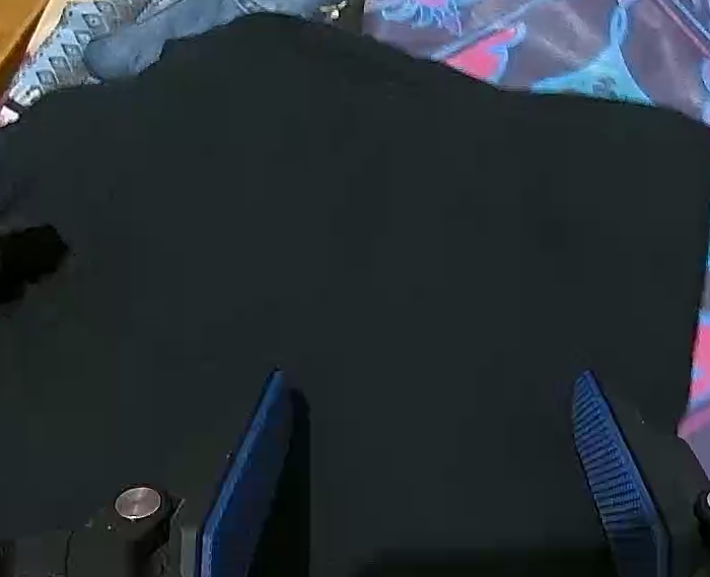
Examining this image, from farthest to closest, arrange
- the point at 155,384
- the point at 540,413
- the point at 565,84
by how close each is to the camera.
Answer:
the point at 565,84
the point at 155,384
the point at 540,413

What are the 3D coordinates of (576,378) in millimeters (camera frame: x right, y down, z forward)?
(45, 19, 122)

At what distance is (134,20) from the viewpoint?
1.343 feet

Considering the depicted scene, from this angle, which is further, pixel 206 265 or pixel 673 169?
pixel 206 265

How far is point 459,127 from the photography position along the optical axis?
15.6 cm

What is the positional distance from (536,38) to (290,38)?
0.083m

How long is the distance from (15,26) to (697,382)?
2.081ft

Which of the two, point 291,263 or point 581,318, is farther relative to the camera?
point 291,263

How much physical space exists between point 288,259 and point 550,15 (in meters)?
0.127

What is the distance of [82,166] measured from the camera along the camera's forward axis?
0.192 meters

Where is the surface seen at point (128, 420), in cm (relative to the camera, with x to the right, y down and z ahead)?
(-5.4, 3.2, 14.0)

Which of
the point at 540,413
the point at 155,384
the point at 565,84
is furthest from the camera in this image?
the point at 565,84

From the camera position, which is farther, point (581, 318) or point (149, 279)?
point (149, 279)

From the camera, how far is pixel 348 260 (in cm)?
14.7

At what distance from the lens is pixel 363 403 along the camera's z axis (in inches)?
5.09

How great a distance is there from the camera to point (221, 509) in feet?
0.264

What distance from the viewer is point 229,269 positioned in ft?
0.506

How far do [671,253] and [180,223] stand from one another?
0.410ft

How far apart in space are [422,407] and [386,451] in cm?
1.2

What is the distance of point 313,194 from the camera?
15.8cm

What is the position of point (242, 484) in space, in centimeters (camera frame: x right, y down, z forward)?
(-1.7, 2.9, 9.0)

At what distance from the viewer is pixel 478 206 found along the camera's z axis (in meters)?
0.144

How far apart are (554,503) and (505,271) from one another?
5.2cm
